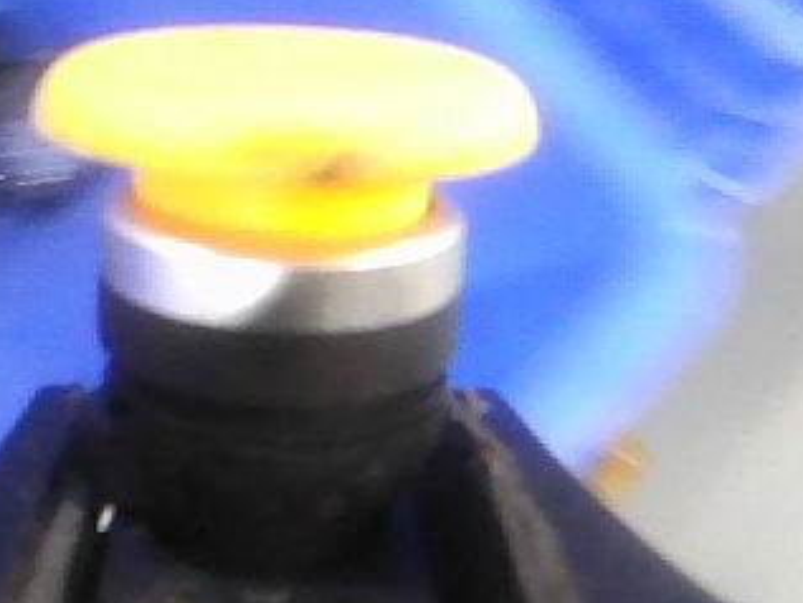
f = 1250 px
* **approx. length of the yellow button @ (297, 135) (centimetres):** 4
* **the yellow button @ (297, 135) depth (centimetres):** 9
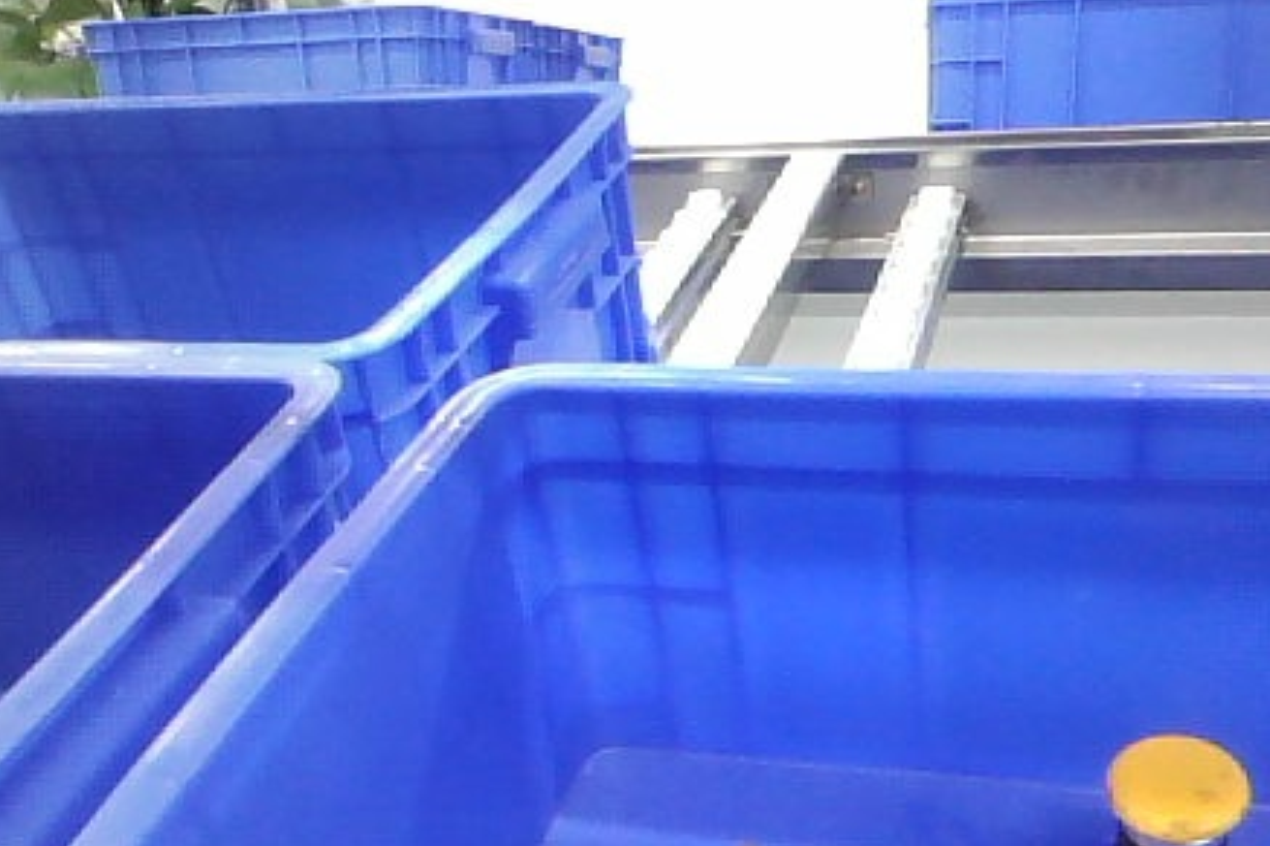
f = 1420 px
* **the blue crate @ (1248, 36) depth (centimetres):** 123
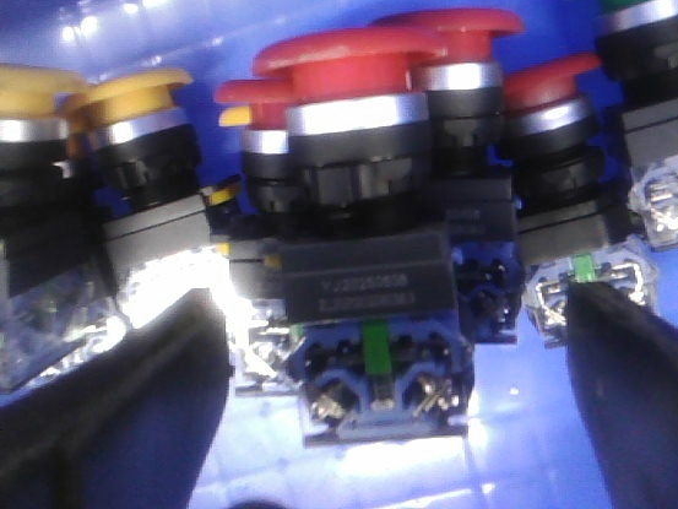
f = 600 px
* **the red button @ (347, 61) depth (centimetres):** 10
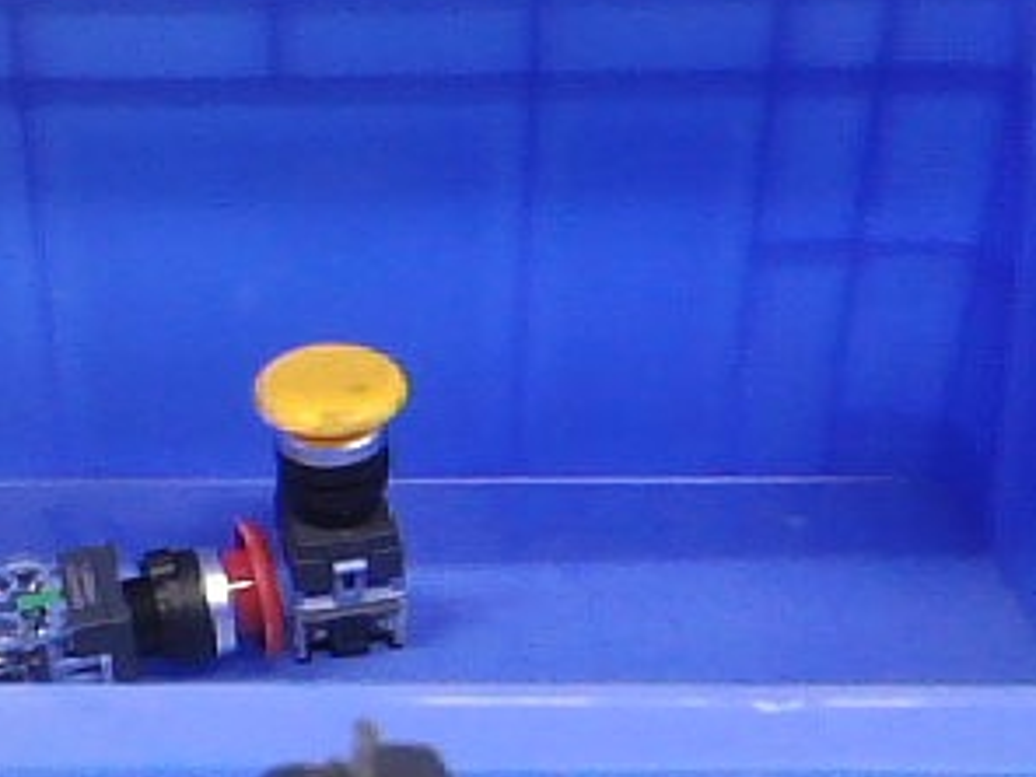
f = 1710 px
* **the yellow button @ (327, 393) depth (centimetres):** 42
